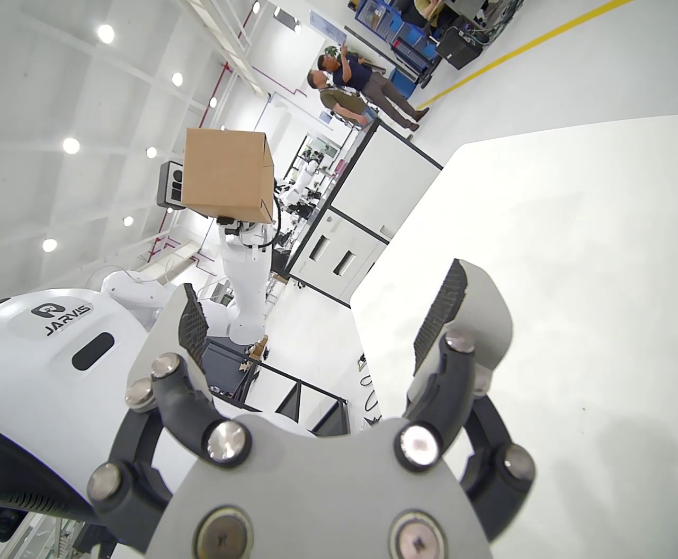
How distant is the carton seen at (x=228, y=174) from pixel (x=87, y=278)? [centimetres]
579.7cm
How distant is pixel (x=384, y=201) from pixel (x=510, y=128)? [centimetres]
119.8cm
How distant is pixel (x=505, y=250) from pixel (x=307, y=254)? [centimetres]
82.4cm
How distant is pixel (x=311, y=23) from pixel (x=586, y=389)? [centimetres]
570.2cm
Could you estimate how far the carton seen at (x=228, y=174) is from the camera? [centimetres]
25.5cm
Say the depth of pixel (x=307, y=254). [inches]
44.7in
